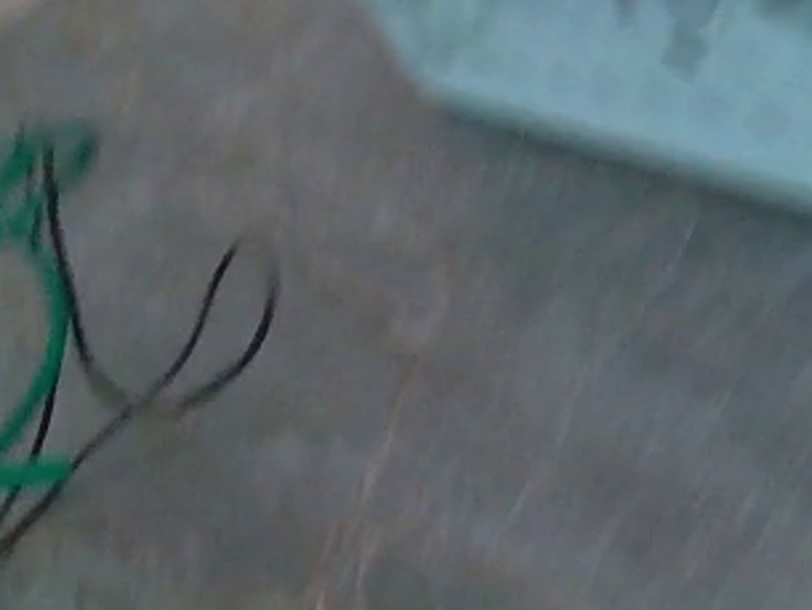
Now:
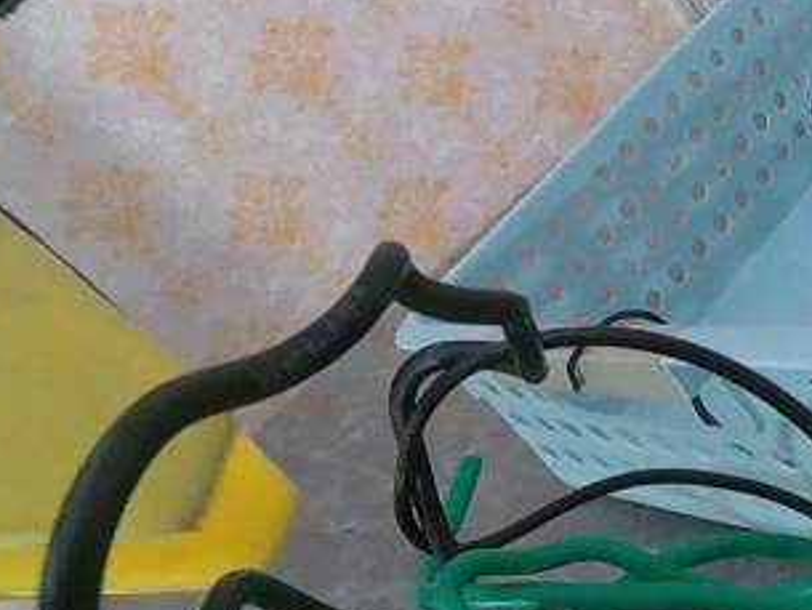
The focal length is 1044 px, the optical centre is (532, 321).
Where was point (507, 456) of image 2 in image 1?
[351, 58]
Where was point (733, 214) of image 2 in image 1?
out of view
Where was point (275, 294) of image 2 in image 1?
out of view
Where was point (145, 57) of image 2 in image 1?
out of view
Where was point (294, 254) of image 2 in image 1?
out of view
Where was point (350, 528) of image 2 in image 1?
[147, 122]
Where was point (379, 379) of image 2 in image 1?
out of view
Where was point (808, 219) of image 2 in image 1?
out of view
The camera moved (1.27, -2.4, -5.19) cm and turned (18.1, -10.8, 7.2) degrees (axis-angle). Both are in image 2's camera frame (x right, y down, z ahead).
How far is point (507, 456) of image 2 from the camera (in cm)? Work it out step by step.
Match in image 1: (351, 58)
Lens distortion: small
Without the rotation = (351, 58) rotated by (-18.1, 10.8, -7.2) degrees = (543, 406)
Disparity in y = 406 - 456 = -50 px
Pixels from centre = 406 - 321 = 85 px
Depth = (focal length × move down - pixels from centre × move ahead) / disparity = (1044 × (-2.4) - 85 × (-5.19)) / (-50) = (-2505.6 - (-441.15)) / (-50) = -2064.45 / (-50) = 41.3 cm
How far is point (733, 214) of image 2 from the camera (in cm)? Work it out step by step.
Match in image 1: out of view, so can't triangulate
Depth ≈ 40.4 cm
